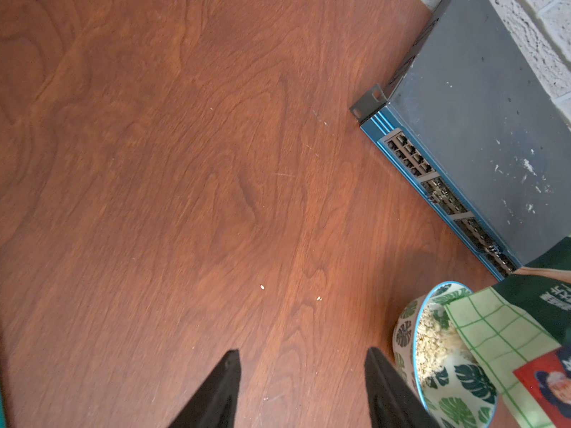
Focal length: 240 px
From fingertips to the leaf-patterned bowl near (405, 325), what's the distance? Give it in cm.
16.1 cm
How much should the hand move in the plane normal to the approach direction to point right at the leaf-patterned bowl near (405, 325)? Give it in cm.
right: 9.2 cm; down: 9.2 cm
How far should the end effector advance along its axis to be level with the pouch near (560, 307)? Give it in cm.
7.0 cm
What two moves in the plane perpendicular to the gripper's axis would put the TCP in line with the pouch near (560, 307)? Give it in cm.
right: 19.1 cm; down: 4.7 cm
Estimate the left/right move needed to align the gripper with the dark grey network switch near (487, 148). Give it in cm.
right: 22.6 cm
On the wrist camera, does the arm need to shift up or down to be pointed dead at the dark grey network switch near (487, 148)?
up
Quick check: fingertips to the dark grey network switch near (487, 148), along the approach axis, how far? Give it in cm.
24.0 cm
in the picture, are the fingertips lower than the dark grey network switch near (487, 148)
yes
